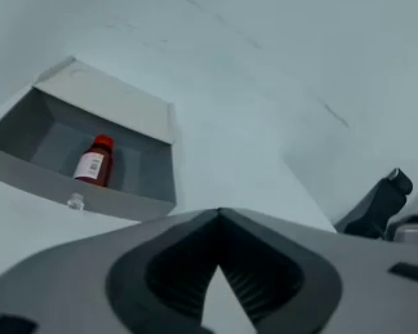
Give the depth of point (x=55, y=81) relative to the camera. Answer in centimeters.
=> 22.6 centimeters.
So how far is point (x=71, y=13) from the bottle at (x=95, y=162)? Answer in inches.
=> 16.8 inches.
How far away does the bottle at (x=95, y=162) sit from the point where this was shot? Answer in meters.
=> 0.216 meters.
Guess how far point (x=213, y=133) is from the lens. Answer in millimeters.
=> 612 millimeters.
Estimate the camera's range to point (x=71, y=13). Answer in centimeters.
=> 32.2 centimeters.
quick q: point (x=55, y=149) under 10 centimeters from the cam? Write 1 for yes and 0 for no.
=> 0
